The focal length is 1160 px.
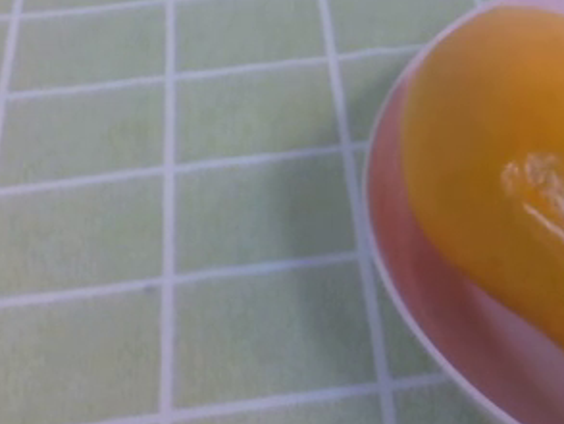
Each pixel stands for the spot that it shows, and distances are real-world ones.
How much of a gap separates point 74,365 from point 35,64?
11.8cm

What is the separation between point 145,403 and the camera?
0.879 ft

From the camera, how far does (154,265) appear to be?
0.30m

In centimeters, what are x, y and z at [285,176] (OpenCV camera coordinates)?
(0.1, -1.0, 31.4)

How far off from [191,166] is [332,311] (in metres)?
0.07

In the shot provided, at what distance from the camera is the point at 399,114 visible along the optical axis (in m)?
0.30

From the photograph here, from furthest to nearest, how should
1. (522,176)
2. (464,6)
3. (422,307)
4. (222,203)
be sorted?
(464,6), (222,203), (422,307), (522,176)

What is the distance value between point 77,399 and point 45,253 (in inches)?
1.89

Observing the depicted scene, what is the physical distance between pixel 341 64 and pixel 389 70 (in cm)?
1.5

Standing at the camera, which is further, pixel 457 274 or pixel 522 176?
pixel 457 274

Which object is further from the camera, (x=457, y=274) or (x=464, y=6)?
(x=464, y=6)

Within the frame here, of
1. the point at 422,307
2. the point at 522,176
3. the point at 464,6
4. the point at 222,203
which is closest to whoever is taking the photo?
the point at 522,176

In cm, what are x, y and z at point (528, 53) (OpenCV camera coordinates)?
(5.5, -3.5, 25.3)

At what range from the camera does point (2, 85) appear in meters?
0.35

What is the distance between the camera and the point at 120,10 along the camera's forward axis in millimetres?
375

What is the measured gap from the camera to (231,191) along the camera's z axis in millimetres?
312

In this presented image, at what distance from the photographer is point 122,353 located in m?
0.28

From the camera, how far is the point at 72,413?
26.9cm

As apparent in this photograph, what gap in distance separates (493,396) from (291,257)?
0.07 metres

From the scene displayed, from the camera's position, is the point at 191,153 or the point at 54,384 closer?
the point at 54,384

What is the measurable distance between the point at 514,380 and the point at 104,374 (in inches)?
3.68

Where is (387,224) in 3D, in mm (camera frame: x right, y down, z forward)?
(25, 3, 279)

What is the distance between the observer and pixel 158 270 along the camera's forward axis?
0.969 ft
